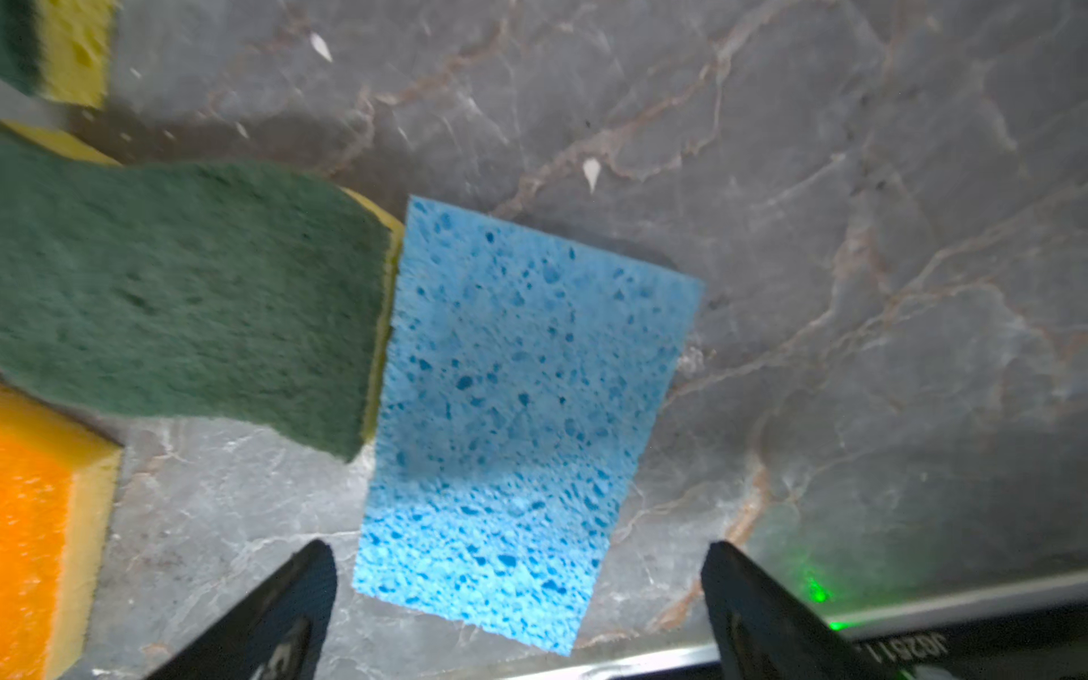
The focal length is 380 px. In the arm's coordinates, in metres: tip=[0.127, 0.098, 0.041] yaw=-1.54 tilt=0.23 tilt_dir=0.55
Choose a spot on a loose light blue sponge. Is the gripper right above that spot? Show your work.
Loose light blue sponge: pixel (517, 400)
Spot straight below the gripper: (523, 502)
Offset right in the picture ≈ -0.002 m
Offset up in the picture ≈ 0.031 m
Picture right, in the arm's axes = (cos(yaw), sin(yaw)) = (cos(-1.54), sin(-1.54)) = (0.031, -1.000)
Picture up, in the arm's axes = (-sin(yaw), cos(yaw)) = (1.000, 0.031)
Move = offset right × picture right + offset up × picture up = -0.002 × (0.031, -1.000) + 0.031 × (1.000, 0.031) = (0.031, 0.003) m
Goal = tip + move = (0.127, 0.098) + (0.031, 0.003) = (0.158, 0.101) m
Length of the move = √(0.031² + 0.003²) = 0.031 m
Lined up (within 0.02 m)? 0.031 ≥ 0.02, so no
